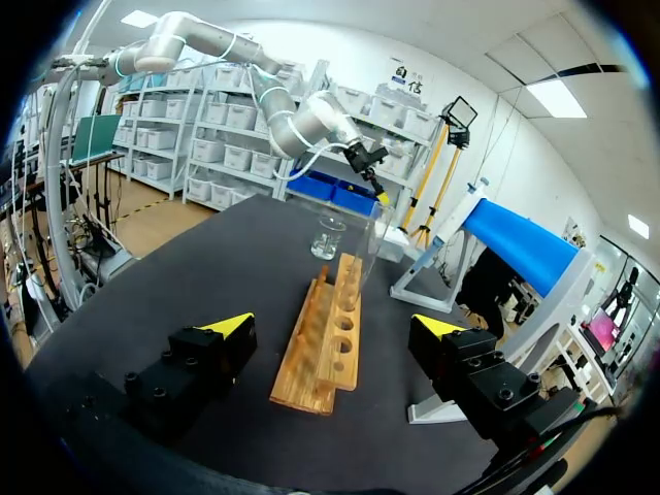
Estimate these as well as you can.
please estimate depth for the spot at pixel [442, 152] approximately 6.8ft
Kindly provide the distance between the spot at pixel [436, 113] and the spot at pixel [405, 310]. approximately 8.0ft
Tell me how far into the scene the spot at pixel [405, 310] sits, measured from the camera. approximately 1.4ft
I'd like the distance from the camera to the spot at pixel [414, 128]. approximately 5.3ft
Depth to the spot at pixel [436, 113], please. approximately 6.4ft
